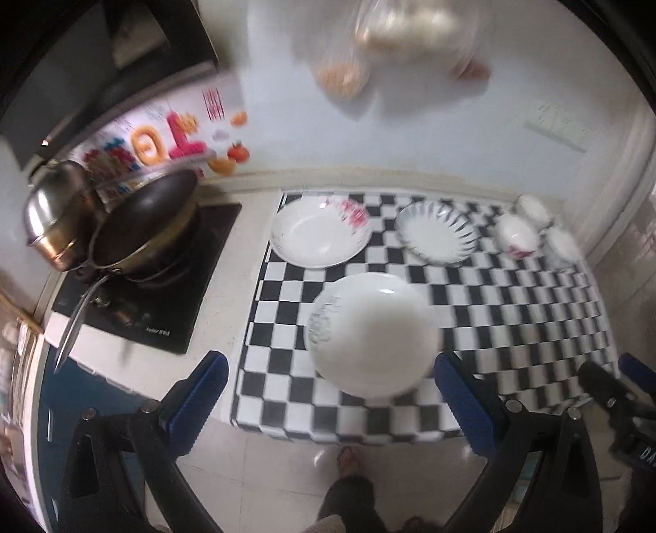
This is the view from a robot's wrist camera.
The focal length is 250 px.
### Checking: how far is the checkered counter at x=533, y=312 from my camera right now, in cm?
38.1

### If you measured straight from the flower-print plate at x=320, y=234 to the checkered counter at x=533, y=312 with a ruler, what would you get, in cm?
47.8

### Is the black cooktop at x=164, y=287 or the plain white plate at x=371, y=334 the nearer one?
plain white plate

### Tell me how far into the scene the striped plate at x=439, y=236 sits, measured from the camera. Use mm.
501

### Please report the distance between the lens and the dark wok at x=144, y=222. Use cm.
47.7

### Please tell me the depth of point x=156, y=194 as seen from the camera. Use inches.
19.6

